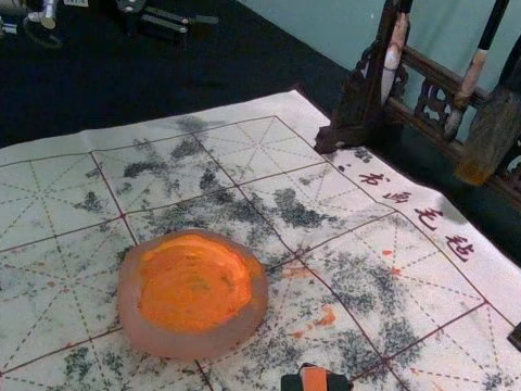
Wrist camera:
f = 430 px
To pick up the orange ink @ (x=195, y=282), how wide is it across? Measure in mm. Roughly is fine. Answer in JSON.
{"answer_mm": 68}
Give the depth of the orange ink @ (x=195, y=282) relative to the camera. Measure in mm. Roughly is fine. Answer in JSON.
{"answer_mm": 273}
